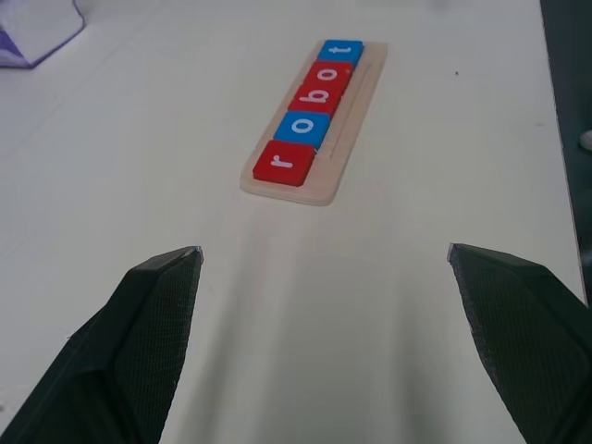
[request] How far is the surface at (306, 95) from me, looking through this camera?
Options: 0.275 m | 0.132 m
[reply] 0.275 m
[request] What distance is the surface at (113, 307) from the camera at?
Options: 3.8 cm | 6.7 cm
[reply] 6.7 cm
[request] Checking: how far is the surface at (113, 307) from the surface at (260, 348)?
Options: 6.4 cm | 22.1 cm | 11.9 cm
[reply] 11.9 cm
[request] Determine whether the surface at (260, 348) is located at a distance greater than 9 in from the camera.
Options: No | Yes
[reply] No
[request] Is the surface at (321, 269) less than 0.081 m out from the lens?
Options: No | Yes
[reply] No
